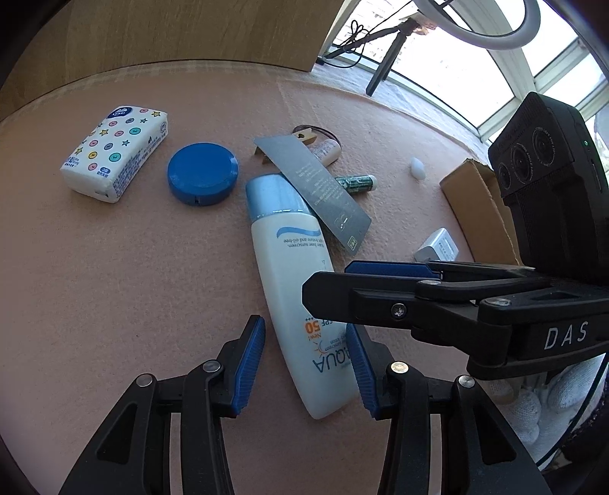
**Along the camera's optical axis, how much farther is the surface at x=400, y=110 than the surface at x=201, y=384?**
11.4in.

**distance camera the surface at x=295, y=390**
4.8in.

**I need to know which of the surface at x=387, y=379 and the surface at x=341, y=336 is farther from the camera.**
The surface at x=341, y=336.

**Kindly provide the distance between the surface at x=169, y=393 and the surface at x=201, y=384.**
0.6in.

**Which of the surface at x=169, y=393 and the surface at x=223, y=140 is the camera farther from?**
The surface at x=223, y=140.

**What is the distance between the surface at x=341, y=336 and the surface at x=295, y=390, measured point to point?**
1.8in.

